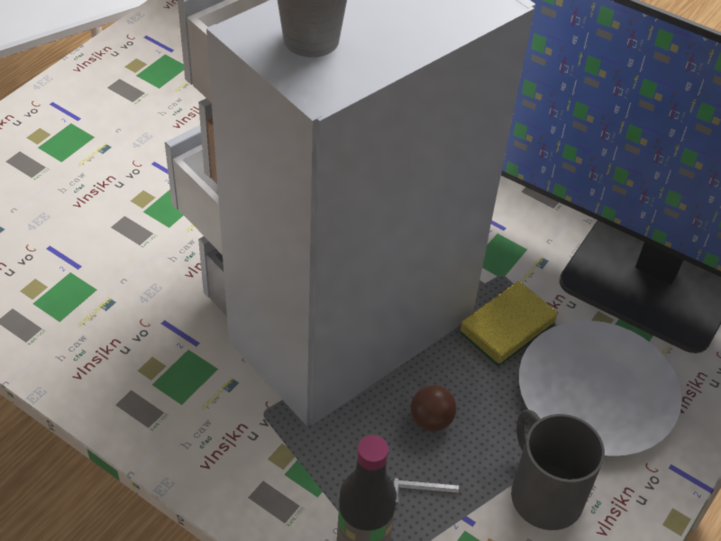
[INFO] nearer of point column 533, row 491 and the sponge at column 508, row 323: point column 533, row 491
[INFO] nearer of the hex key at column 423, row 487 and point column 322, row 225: point column 322, row 225
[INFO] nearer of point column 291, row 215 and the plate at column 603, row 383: point column 291, row 215
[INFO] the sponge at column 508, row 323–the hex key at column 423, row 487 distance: 0.3 m
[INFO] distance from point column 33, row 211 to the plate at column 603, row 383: 0.8 m
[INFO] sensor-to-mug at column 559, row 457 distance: 1.3 m
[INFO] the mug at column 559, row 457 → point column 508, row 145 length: 0.4 m
